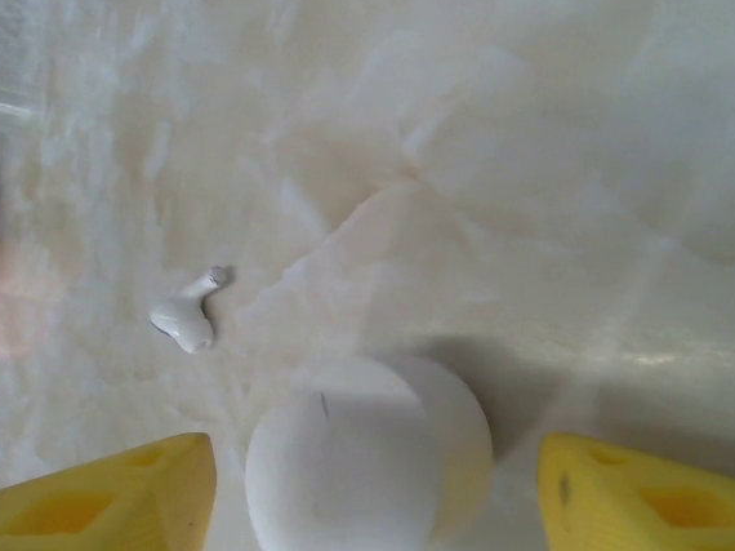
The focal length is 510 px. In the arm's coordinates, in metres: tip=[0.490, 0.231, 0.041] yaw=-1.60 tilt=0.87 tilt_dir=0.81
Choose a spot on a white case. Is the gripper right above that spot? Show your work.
White case: at (366, 462)
Going straight down, the gripper lands at: (376, 459)
Offset right in the picture ≈ 0.000 m
Offset up in the picture ≈ 0.000 m
Picture right, in the arm's axes = (cos(yaw), sin(yaw)) = (cos(-1.60), sin(-1.60)) = (-0.029, -1.000)
Picture up, in the arm's axes = (-sin(yaw), cos(yaw)) = (1.000, -0.029)
Move = offset right · picture right + offset up · picture up = 0.000 · (-0.029, -1.000) + 0.000 · (1.000, -0.029) = (0.000, 0.000) m
New position = tip + move = (0.490, 0.231) + (0.000, 0.000) = (0.490, 0.231) m
Length of the move = √(0.000² + 0.000²) = 0.000 m
Lined up (within 0.02 m)? 0.000 < 0.02, so yes
